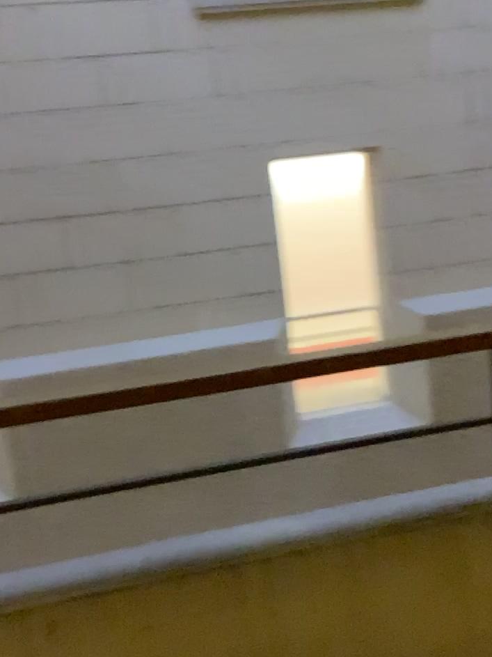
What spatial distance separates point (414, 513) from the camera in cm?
283

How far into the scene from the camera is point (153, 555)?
263cm

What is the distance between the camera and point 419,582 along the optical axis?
9.30 ft

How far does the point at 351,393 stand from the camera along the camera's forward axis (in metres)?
2.86

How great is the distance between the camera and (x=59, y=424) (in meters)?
2.65

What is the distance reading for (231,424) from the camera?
9.08 feet

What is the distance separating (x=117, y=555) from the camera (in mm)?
2646
